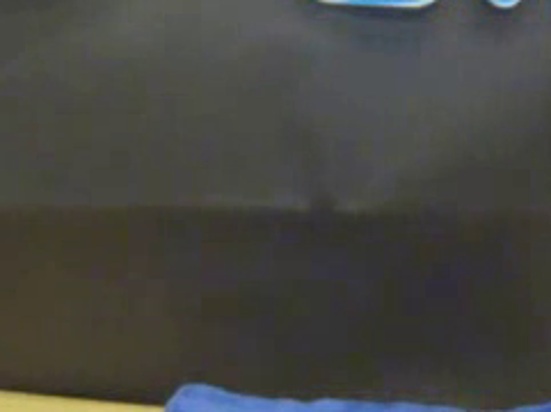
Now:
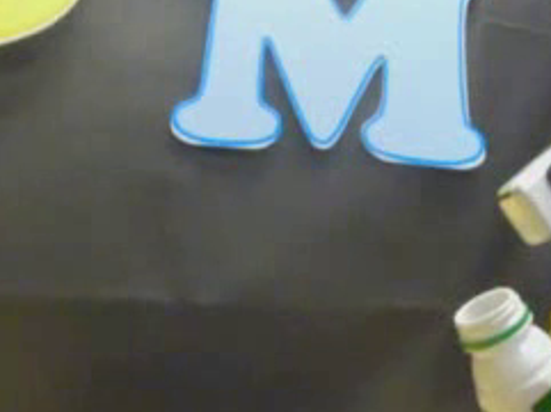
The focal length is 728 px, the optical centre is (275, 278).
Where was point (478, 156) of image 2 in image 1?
out of view
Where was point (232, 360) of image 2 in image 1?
[392, 292]
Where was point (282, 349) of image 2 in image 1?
[460, 277]
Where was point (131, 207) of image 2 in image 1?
[252, 90]
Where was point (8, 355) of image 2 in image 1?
[98, 289]
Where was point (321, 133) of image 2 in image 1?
out of view
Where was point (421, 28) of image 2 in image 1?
out of view
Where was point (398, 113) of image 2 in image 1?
out of view
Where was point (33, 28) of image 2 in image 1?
out of view
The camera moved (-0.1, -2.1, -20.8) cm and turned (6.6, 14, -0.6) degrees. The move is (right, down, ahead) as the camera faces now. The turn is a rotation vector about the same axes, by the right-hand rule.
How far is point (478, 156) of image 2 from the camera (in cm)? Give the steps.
In image 1: out of view, so can't triangulate
Estimated depth: about 87.2 cm
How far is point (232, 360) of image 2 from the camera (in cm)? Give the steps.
In image 1: (392, 292)
Lens distortion: too large to triangulate
Estimated depth: about 80.2 cm
